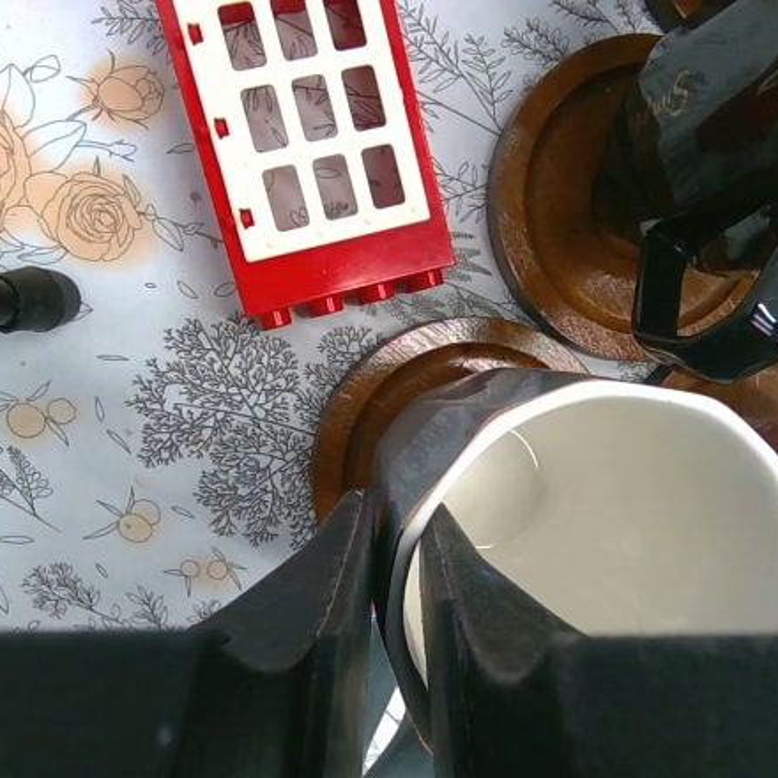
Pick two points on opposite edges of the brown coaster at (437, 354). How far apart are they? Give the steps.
Actual span ≈ 8.4 cm
Edges: (314, 453), (533, 330)
Span in the image = √((533 - 314)² + (453 - 330)²) = 251 px
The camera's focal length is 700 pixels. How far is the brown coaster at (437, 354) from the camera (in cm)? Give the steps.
Distance = focal length · actual span / span in the image = 700 · 8.4 / 251 = 23.4 cm
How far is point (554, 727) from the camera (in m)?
0.04
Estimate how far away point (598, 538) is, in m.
0.19
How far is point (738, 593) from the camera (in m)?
0.14
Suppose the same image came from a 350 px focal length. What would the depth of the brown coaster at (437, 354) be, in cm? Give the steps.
Distance = focal length · actual span / span in the image = 350 · 8.4 / 251 = 11.7 cm
